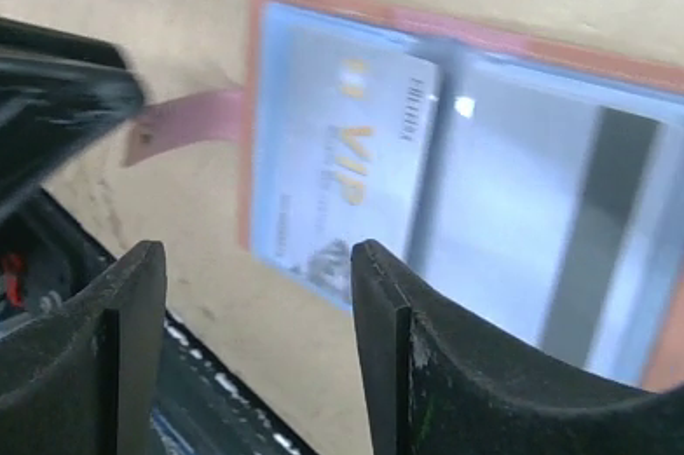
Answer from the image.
The sideways direction that takes the gripper toward the dark strip at (625, 136) is right.
The correct sideways move for the gripper to avoid the sleeved grey credit card at (349, 105) is to the left.
